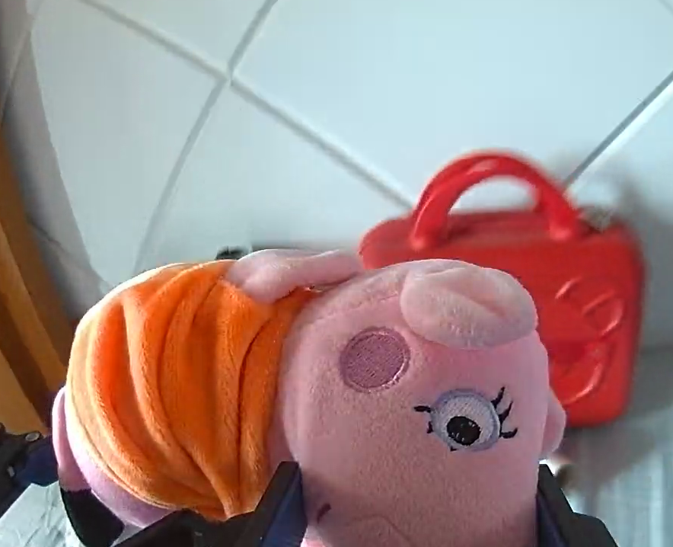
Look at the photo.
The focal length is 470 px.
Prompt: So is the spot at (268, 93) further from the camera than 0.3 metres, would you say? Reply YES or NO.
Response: YES.

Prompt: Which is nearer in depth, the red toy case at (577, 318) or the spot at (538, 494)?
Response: The spot at (538, 494) sits closer.

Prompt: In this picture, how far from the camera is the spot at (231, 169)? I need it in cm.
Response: Roughly 62.4 centimetres.

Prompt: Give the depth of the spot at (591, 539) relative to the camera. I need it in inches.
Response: That's 3.0 inches.

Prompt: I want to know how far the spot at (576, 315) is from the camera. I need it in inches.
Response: It's about 15.7 inches away.

